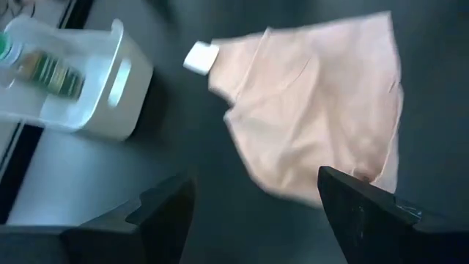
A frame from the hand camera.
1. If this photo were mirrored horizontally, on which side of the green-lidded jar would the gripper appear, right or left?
Left.
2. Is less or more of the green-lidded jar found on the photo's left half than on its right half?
More.
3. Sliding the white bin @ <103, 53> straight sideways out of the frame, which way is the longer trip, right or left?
Right.
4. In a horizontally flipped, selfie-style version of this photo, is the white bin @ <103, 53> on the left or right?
Right.
